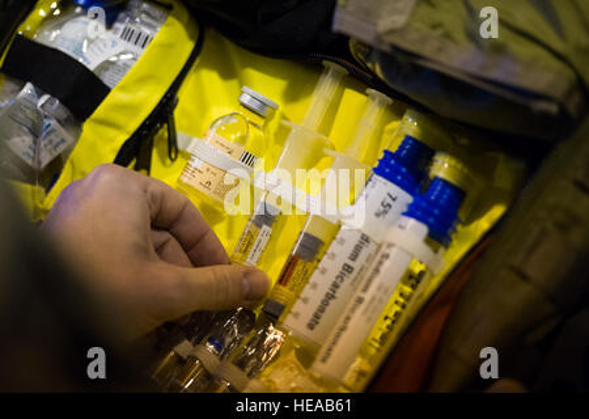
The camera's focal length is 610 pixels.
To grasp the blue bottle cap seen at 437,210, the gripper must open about 31 mm.
